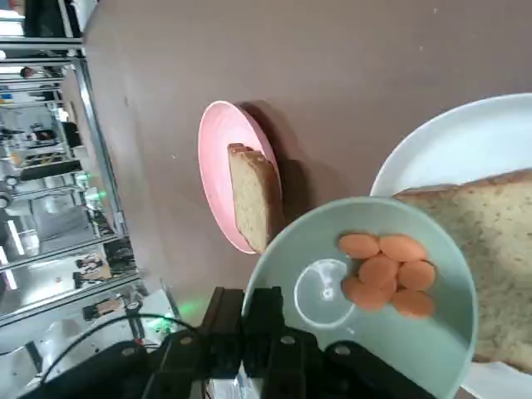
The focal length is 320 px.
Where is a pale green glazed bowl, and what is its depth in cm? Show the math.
Position in the image: (431, 349)
Edge pixels: (275, 237), (476, 324)
Size in the image = √((476 - 275)² + (324 - 237)²) = 219 px
Actual size ≈ 9.9 cm
Distance from the camera = focal length · actual size / size in the image = 320 · 9.9 / 219 = 14.5 cm
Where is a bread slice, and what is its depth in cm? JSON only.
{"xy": [485, 214], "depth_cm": 17.0}
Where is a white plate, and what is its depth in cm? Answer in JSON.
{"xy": [479, 140], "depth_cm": 17.9}
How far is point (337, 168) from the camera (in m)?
0.288
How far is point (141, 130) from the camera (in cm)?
87.3
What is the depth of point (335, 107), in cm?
27.2
